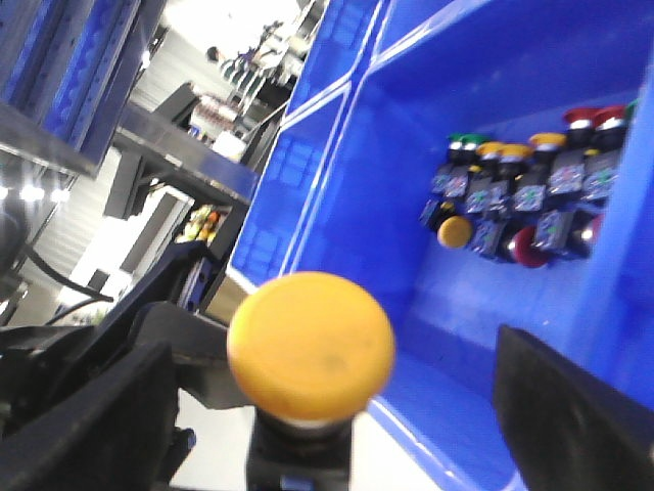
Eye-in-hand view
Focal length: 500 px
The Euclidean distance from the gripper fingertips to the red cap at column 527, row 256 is 36.5 cm.
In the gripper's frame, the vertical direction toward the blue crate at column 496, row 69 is up.
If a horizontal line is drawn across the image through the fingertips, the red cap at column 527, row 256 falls above it.
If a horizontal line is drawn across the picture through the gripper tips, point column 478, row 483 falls below it.
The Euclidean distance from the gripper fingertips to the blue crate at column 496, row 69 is 42.9 cm.
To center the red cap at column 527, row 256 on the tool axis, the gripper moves 17.6 cm to the right and 10.1 cm down.
